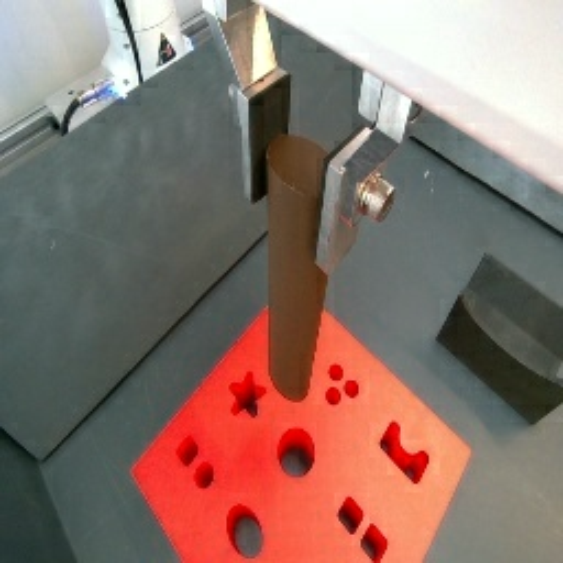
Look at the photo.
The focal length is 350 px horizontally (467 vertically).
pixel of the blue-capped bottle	not in frame
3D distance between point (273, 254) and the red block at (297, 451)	25 cm
